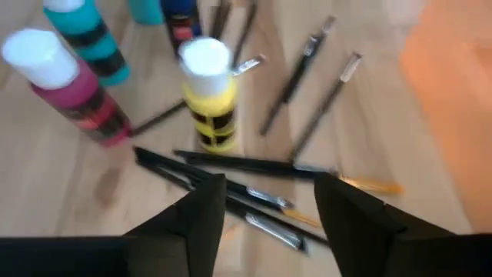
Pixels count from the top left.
In the camera image, is it false that the white cap at x=34, y=52 isn't on the small yellow paint bottle at x=205, y=55's right? Format: JSON
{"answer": "no"}
To place a cup beside the magenta bottle at x=60, y=76 on the side away from the small yellow paint bottle at x=205, y=55, should it go right or left of the magenta bottle at x=60, y=76 in the image? Format: JSON
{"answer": "left"}
If you push the white cap at x=34, y=52 toward the centre of the photo, on which side of it are you, right or left? Format: JSON
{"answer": "left"}
